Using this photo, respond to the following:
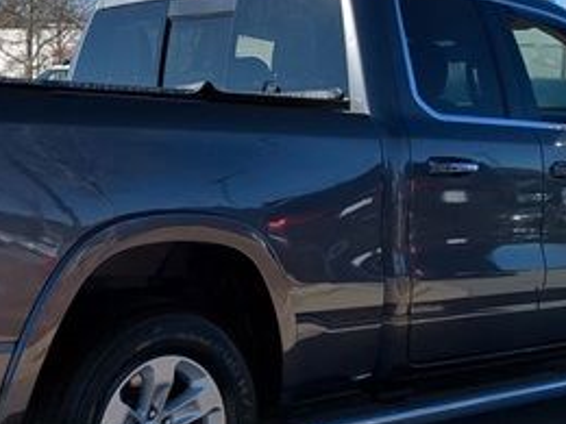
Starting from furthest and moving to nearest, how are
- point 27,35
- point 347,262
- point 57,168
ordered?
point 27,35 > point 347,262 > point 57,168

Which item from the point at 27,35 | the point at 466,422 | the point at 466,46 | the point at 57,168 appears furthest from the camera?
the point at 27,35

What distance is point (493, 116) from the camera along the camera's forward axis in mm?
5149

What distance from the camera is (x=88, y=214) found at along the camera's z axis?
352cm

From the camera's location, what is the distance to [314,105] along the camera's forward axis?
14.6 feet

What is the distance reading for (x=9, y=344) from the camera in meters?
3.38

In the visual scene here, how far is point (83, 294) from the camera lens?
379 cm

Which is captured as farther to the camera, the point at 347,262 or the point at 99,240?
the point at 347,262

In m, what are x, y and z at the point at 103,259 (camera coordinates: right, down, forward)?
(-0.55, 0.15, 3.57)

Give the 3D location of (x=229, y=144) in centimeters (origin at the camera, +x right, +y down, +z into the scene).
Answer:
(-18, -22, 396)

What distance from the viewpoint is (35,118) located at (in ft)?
11.2

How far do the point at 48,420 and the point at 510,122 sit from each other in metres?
2.53

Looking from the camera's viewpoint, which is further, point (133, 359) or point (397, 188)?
point (397, 188)

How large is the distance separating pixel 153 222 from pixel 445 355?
174 cm

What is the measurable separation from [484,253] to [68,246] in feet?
6.73

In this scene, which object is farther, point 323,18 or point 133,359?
point 323,18

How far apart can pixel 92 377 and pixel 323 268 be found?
101 cm

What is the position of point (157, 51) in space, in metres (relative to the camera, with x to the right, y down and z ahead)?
(-0.59, -0.75, 5.54)

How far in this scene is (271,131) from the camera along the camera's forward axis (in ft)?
13.5

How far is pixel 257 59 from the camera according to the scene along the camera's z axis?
5.07 meters

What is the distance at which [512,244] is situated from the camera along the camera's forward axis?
5087 mm

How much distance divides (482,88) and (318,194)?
50.7 inches

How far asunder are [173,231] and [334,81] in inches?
49.6
